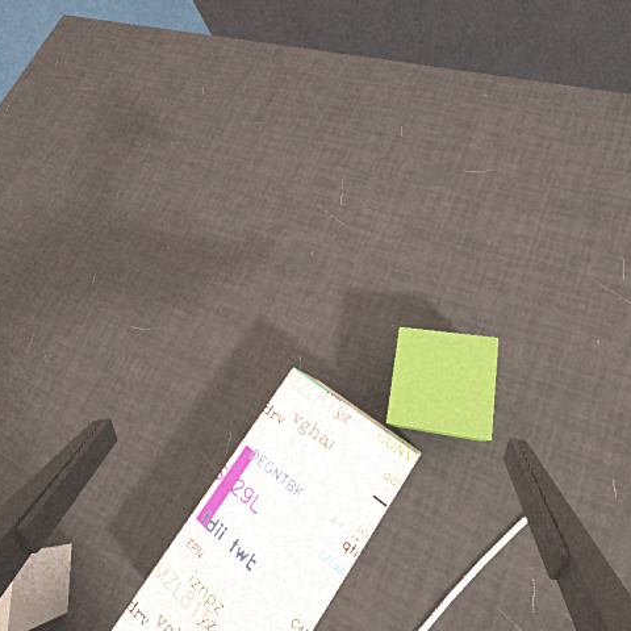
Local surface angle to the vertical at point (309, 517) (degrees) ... 90 degrees
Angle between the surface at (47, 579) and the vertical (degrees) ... 0 degrees
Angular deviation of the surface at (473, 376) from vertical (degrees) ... 90 degrees
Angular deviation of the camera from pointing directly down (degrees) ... 24 degrees
